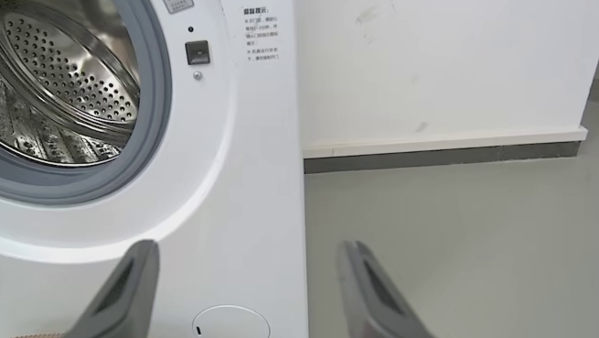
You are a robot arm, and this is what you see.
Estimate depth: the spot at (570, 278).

Approximately 84.9 cm.

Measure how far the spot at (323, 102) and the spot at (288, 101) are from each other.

Approximately 65.9 cm.

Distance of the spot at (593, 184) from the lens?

Approximately 110.9 cm.

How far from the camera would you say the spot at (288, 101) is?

Approximately 46.4 cm.

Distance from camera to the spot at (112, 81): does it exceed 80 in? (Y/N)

N.

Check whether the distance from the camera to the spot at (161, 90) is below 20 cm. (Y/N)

N.

